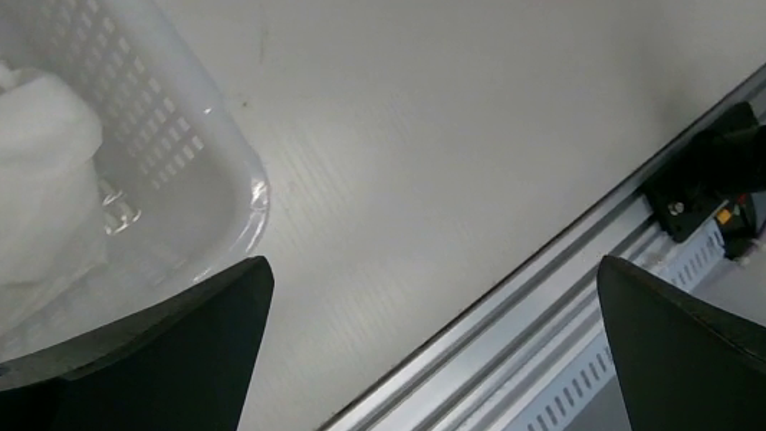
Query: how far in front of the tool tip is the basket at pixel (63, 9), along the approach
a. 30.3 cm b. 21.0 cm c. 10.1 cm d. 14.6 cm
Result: d. 14.6 cm
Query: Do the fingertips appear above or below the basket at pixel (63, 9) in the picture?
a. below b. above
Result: a. below
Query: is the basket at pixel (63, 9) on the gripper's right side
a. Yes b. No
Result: b. No
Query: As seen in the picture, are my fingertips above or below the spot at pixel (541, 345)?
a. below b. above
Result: b. above
